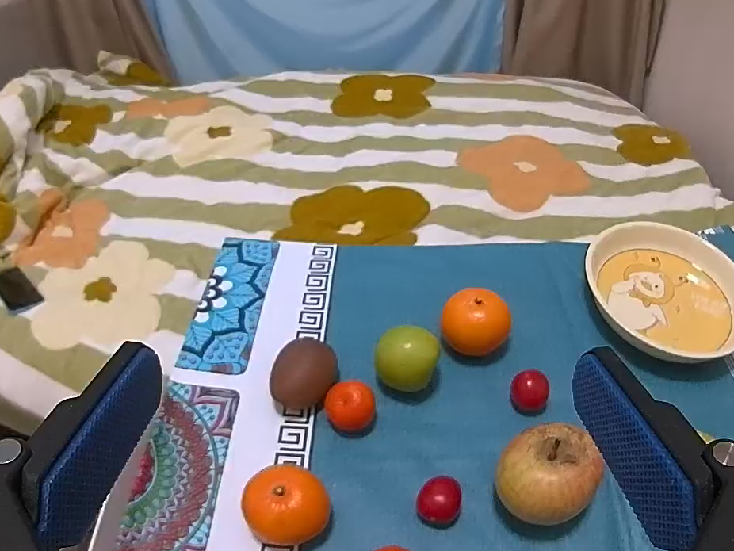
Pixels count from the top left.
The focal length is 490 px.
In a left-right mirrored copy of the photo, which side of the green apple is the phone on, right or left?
right
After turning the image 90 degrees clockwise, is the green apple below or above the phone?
below
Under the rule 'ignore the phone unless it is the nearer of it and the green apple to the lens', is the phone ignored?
yes
